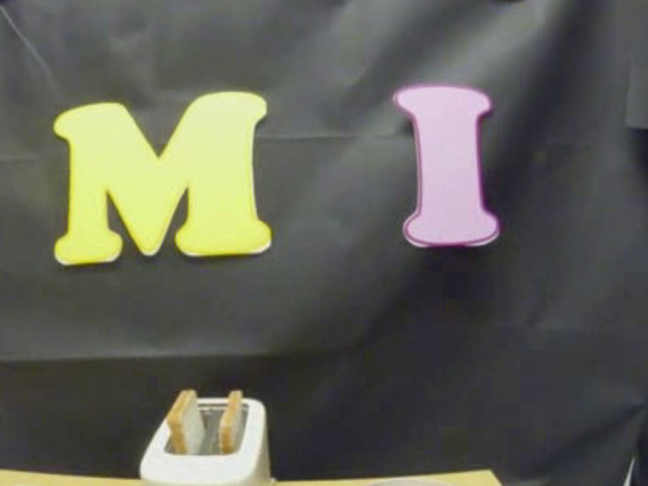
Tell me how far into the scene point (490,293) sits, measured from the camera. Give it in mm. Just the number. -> 852
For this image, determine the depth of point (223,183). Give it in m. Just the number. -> 0.825
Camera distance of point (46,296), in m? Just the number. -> 0.762
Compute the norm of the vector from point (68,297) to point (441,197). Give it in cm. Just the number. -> 63.9
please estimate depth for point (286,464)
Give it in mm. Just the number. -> 810
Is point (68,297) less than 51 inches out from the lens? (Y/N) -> Y
